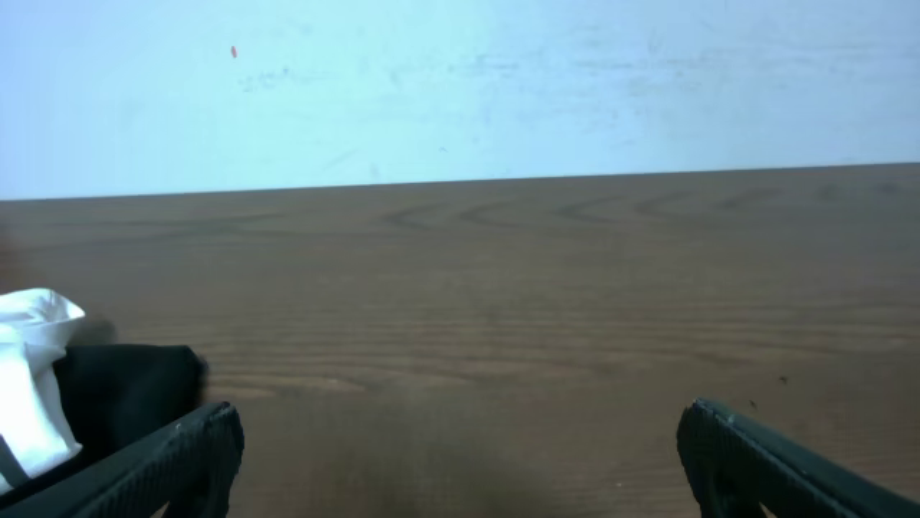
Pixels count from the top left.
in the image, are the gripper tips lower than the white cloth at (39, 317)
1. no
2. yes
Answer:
2
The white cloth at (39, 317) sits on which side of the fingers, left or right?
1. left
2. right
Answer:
1
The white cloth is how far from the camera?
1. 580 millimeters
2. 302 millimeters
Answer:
2
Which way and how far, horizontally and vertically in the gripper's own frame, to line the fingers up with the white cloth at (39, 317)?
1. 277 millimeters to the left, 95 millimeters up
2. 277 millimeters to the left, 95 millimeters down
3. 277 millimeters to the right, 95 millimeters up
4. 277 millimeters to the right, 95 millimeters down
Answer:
2
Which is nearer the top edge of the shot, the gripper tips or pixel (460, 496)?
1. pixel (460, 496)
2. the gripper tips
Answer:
2
